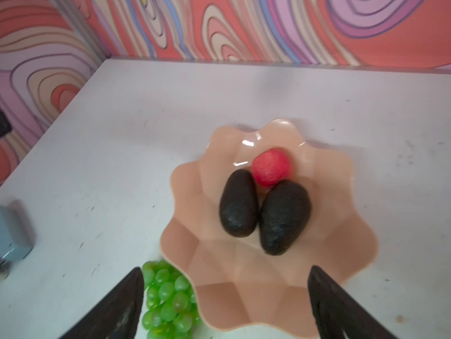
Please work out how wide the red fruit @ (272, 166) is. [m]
0.054 metres
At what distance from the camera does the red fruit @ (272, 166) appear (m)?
0.251 metres
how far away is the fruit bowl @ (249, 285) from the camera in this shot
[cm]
23.1 centimetres
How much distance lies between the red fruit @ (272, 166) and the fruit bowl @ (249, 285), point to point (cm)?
14.1 centimetres
